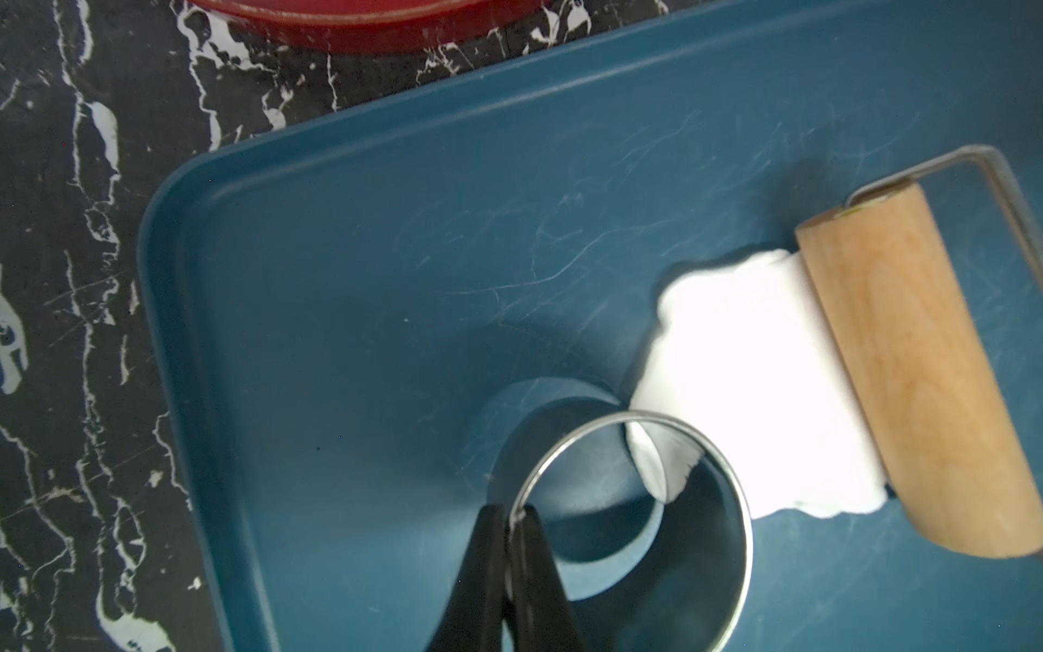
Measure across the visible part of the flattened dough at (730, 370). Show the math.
Physical span ≈ 8.9 cm
Edges: (692, 271), (785, 509)
Apparent span = √((785 - 692)² + (509 - 271)²) = 256 px
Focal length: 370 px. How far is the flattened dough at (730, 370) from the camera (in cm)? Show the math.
Depth = focal length × physical span / apparent span = 370 × 8.9 / 256 = 12.9 cm
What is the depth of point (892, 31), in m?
0.138
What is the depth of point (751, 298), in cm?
13.6
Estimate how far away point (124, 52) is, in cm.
14.7
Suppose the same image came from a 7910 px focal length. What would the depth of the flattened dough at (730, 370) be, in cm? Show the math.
Depth = focal length × physical span / apparent span = 7910 × 8.9 / 256 = 275.0 cm
